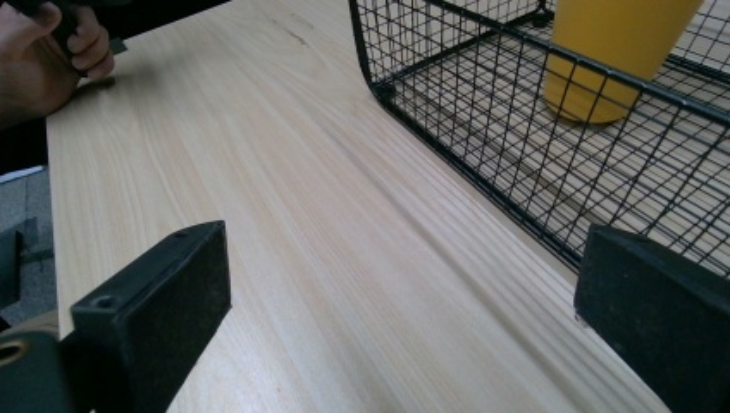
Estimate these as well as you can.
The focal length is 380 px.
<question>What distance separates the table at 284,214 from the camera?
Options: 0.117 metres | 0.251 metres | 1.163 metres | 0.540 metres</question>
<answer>0.251 metres</answer>
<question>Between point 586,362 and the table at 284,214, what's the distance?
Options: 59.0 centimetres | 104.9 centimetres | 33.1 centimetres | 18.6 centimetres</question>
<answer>18.6 centimetres</answer>
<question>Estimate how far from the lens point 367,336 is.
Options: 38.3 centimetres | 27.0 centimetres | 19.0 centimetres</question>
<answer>19.0 centimetres</answer>
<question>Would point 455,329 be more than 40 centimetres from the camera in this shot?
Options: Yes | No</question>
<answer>No</answer>
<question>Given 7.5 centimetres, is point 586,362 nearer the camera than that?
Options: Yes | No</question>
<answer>No</answer>
